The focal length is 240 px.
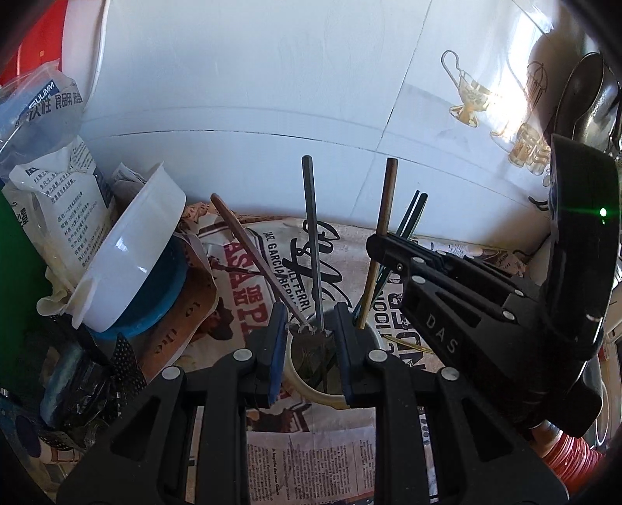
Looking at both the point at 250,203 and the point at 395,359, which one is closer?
the point at 395,359

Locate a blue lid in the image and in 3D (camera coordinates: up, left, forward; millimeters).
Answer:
[159,293], at (-45, 161, 214)

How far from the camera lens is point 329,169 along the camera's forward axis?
28.2 centimetres

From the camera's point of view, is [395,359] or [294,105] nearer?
[395,359]

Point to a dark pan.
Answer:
(583, 97)

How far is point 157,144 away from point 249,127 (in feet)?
0.391

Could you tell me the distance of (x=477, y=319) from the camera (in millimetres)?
74

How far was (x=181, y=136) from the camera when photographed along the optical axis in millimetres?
226

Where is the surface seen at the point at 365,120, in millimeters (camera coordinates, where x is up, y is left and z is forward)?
(144, -60, 233)

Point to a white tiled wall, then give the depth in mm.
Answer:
[271,97], 207 mm

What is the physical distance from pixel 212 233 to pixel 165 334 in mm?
140

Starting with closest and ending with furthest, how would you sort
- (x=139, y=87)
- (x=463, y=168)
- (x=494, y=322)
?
(x=494, y=322) → (x=139, y=87) → (x=463, y=168)

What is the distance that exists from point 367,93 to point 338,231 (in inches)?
7.03

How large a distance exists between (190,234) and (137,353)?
0.151 metres

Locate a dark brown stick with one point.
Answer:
[248, 248]

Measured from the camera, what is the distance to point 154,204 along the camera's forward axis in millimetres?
156

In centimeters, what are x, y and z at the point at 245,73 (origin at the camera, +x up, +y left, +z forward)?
(17.5, 6.5, 18.3)

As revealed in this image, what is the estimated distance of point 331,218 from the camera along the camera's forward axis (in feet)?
1.131

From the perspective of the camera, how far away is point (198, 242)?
235 millimetres

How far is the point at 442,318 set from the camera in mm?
79

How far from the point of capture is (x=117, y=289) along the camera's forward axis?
0.132 m

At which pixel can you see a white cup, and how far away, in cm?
[308,391], 16.1 cm

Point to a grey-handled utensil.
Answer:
(311, 232)
